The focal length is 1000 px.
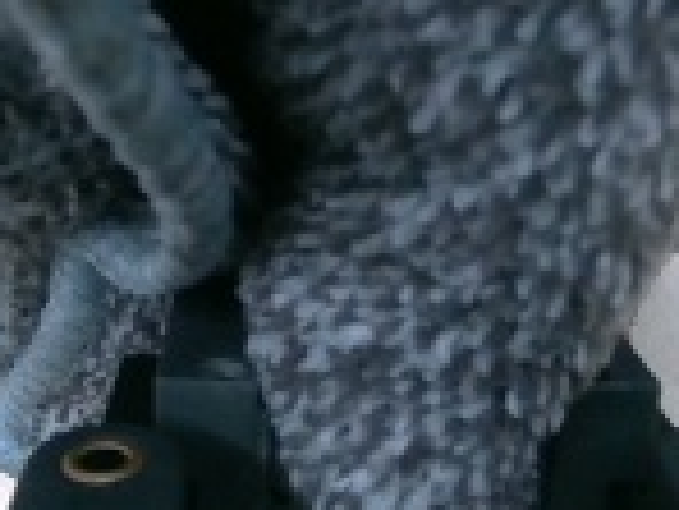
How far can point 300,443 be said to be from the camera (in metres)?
0.073

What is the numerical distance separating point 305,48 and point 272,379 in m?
0.024

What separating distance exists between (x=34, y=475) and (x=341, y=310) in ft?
0.079

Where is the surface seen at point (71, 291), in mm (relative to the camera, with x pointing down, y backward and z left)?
(3, -85, 23)

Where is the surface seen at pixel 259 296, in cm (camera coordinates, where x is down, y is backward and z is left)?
(0.3, -7.5, 0.6)

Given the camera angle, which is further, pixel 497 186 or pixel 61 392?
pixel 61 392

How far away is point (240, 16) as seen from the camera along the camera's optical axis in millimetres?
66

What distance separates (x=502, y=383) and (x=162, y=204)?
0.028m

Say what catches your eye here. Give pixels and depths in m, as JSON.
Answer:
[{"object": "grey cloth", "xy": [451, 149], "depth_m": 0.065}]

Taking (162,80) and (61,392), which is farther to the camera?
(61,392)

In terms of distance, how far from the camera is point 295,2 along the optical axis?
2.50 inches

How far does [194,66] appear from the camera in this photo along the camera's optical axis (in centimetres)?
6.9

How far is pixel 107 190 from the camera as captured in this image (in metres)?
0.079

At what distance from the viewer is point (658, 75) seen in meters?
0.060

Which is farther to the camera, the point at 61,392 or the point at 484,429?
the point at 61,392

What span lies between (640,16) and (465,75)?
11 mm

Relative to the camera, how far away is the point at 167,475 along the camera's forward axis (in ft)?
0.225

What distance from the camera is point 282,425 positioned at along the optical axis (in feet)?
0.240
